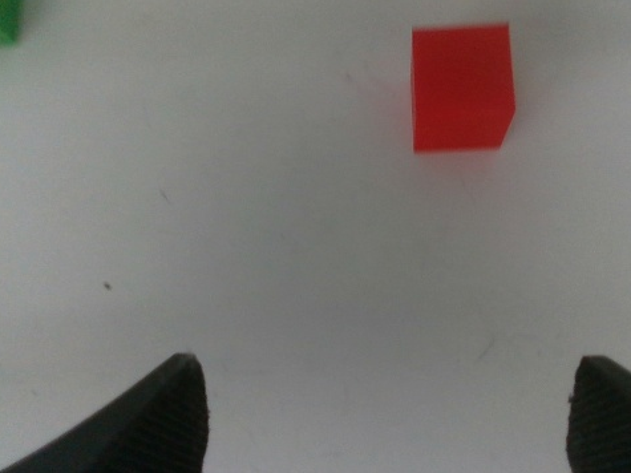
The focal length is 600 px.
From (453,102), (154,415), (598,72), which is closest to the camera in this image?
(154,415)

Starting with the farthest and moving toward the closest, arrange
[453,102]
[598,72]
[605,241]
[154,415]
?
[598,72] > [605,241] > [453,102] > [154,415]

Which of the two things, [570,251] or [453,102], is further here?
[570,251]

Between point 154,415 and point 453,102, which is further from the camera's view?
point 453,102

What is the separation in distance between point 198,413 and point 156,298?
0.237 m

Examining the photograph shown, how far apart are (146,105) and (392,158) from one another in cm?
15.4

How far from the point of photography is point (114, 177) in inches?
14.33

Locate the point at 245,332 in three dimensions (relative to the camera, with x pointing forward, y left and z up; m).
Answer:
(0.331, 0.038, -0.053)

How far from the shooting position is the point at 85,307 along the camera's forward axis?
1.133 ft

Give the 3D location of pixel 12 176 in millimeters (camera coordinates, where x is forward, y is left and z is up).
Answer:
(372, 181, 36)

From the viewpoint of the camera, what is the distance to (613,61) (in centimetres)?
34.5

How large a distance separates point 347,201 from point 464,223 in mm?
67

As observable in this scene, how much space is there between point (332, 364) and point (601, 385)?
0.228 m

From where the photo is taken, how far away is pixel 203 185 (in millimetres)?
356

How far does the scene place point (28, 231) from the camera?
0.361 meters

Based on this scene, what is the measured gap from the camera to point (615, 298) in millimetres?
312

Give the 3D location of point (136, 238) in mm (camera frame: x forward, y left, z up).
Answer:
(352, 103, -1)

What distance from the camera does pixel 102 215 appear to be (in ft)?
1.176

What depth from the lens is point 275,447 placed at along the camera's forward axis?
0.315m

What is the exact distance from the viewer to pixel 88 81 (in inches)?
15.09

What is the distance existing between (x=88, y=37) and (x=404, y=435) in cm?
30.9

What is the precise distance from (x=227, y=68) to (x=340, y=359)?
19.0cm

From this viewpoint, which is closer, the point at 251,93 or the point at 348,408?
the point at 348,408
